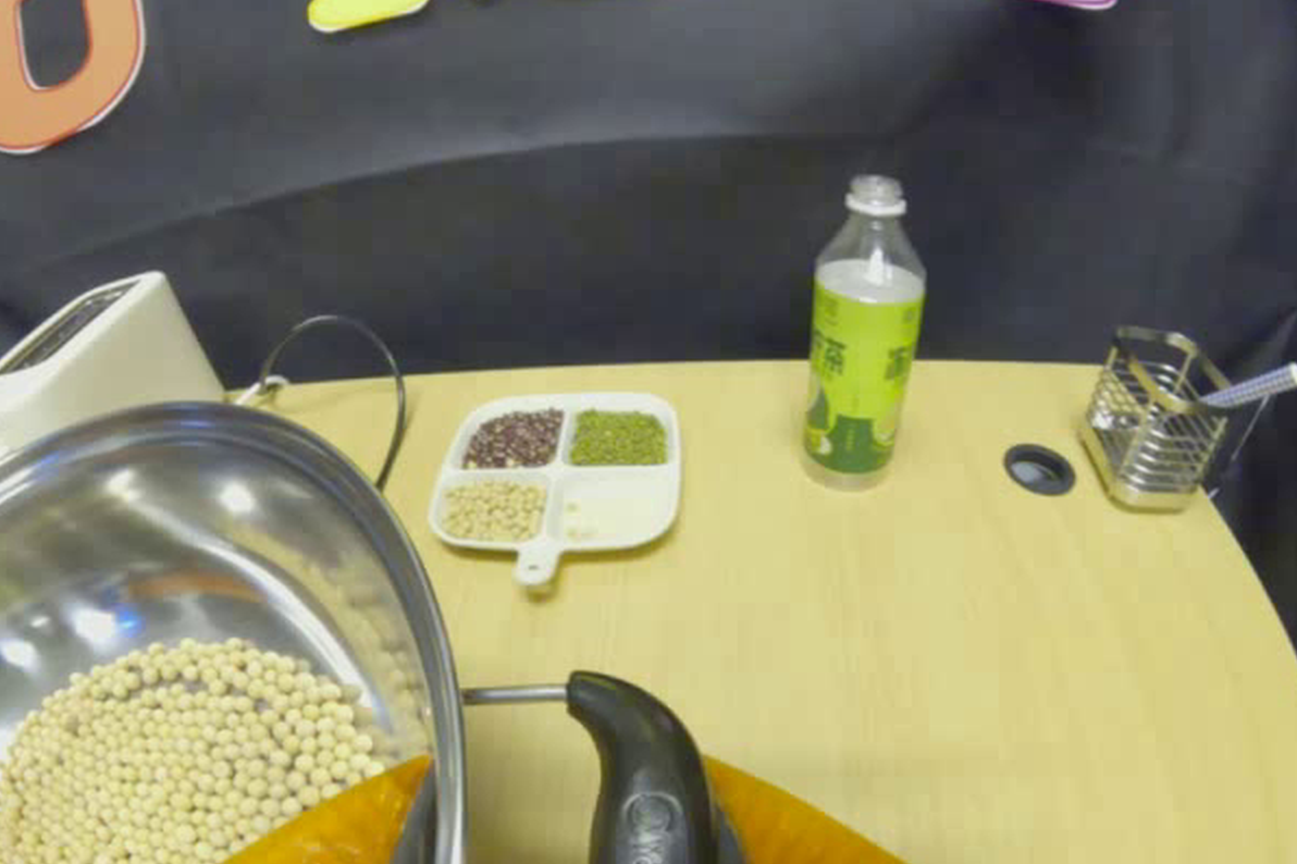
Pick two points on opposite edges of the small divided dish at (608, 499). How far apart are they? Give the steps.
True size: about 16.8 cm
Edge pixels: (431, 489), (677, 489)
Apparent size = 677 - 431 = 246 px
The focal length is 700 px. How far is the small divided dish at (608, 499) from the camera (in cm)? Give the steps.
Distance = focal length * true size / apparent size = 700 * 16.8 / 246 = 47.8 cm
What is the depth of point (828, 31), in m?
0.437
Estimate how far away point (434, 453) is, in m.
0.530
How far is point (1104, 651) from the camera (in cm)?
28.5
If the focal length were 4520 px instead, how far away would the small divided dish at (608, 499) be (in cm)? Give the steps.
Distance = focal length * true size / apparent size = 4520 * 16.8 / 246 = 308.7 cm
